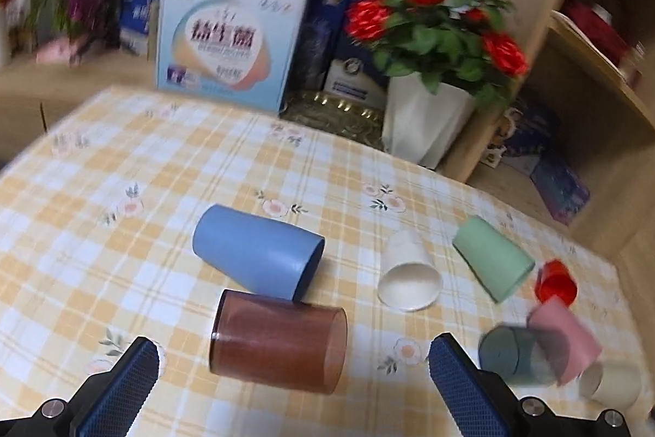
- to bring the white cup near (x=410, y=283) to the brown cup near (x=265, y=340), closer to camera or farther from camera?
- Closer.
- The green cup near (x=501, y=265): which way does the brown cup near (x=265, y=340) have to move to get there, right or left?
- Right.
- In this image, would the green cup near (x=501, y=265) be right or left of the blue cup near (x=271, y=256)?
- Right.
